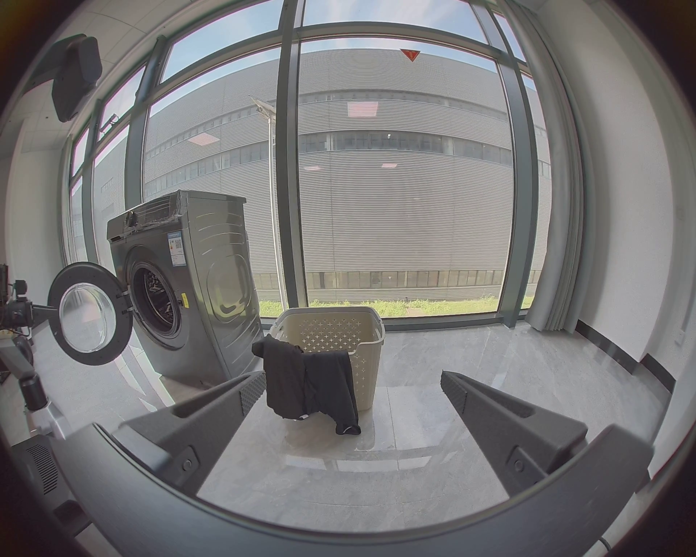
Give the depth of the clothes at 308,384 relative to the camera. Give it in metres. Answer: 0.533 metres
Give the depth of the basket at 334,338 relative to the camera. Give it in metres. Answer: 0.805 metres
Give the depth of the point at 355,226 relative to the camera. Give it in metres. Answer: 1.043 metres
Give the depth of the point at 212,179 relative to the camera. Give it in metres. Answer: 0.978 metres
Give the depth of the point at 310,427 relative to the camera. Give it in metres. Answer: 0.579 metres
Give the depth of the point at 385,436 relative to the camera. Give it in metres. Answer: 0.538 metres
